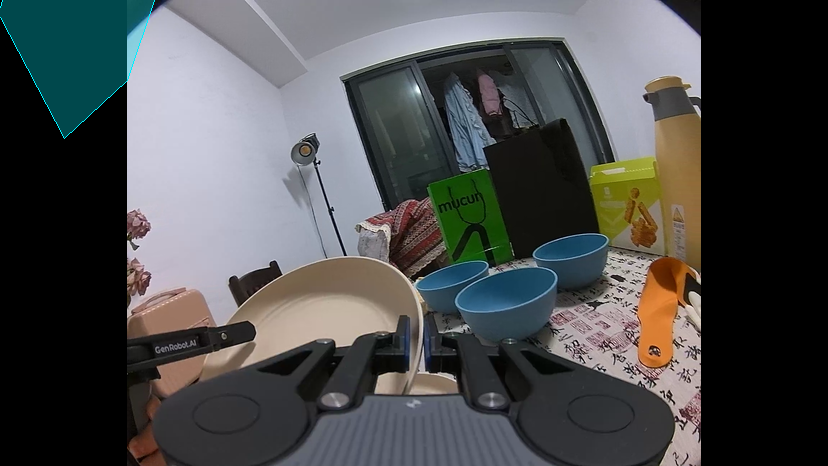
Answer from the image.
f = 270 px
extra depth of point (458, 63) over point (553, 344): 1.93 m
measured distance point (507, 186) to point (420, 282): 0.37 m
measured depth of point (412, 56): 1.95 m
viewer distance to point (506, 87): 2.54 m
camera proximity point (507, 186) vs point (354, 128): Point (507, 186)
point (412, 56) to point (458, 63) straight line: 0.60 m
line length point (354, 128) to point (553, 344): 2.22 m
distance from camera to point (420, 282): 0.56 m
